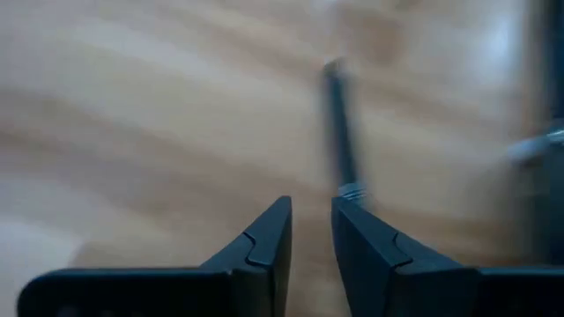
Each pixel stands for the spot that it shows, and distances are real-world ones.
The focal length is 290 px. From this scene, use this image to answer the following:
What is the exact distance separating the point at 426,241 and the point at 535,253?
5.8 centimetres

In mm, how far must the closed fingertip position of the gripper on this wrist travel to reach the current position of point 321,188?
32

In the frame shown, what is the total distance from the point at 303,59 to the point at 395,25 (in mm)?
66

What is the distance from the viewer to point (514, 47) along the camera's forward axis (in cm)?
18.4

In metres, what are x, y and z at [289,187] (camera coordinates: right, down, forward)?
(0.001, 0.013, 0.139)

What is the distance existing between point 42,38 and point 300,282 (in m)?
0.177

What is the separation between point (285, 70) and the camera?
0.519ft

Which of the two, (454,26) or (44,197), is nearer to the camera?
(44,197)

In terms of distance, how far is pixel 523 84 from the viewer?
6.93 inches

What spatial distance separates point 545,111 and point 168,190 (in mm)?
215

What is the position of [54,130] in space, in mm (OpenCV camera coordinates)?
(-110, -14, 133)

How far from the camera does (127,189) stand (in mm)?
129

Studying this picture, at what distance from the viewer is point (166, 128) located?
14.0cm

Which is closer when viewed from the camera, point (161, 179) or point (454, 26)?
point (161, 179)

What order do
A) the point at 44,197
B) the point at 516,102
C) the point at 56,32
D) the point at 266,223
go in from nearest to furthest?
the point at 266,223 → the point at 44,197 → the point at 56,32 → the point at 516,102

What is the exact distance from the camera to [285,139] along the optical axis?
0.146m

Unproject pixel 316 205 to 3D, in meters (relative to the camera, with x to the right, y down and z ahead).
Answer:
(0.014, 0.022, 0.137)

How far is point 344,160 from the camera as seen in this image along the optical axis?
146 mm

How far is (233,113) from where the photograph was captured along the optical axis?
0.147 metres

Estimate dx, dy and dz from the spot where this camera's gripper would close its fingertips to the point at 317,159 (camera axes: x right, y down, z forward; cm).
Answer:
(0.4, -1.8, 3.5)

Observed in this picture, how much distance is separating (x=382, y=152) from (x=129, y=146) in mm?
125

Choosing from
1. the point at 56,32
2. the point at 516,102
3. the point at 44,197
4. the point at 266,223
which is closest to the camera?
the point at 266,223

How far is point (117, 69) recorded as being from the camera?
5.75 inches

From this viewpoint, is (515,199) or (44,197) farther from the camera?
(515,199)

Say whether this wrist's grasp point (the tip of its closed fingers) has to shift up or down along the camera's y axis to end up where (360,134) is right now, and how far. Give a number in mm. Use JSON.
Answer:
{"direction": "up", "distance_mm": 32}

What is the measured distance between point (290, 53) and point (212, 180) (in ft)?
0.275

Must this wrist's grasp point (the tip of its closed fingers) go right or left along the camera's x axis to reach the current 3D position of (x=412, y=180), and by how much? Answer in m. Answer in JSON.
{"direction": "right", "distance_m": 0.054}
